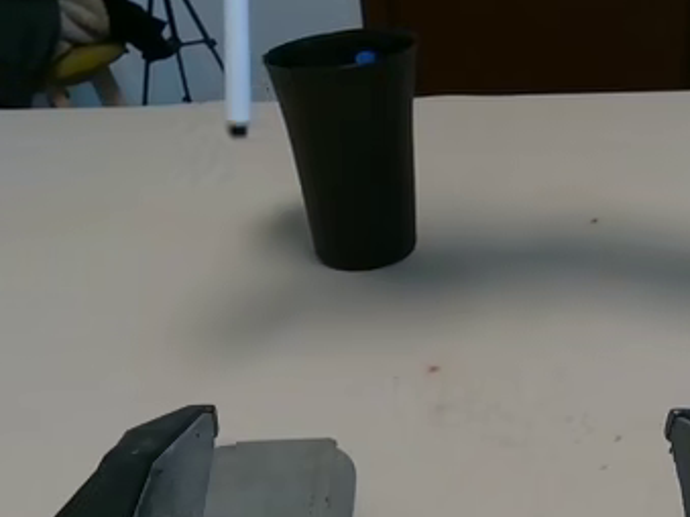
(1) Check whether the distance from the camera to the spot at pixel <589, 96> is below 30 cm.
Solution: no
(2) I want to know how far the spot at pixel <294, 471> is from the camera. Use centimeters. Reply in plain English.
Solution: The estimated depth of the spot at pixel <294, 471> from the camera is 26.4 cm.
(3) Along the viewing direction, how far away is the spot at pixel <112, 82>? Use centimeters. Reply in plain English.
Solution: The spot at pixel <112, 82> sits 176.1 cm from the camera.
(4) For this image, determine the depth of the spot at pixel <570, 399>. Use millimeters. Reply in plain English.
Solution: The spot at pixel <570, 399> has a depth from the camera of 317 mm.
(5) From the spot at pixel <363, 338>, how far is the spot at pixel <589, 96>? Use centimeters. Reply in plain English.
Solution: The estimated distance from the spot at pixel <589, 96> to the spot at pixel <363, 338> is 36.9 cm.
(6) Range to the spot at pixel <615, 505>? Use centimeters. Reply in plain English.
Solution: Measured from the camera, the spot at pixel <615, 505> is 26.3 cm away.
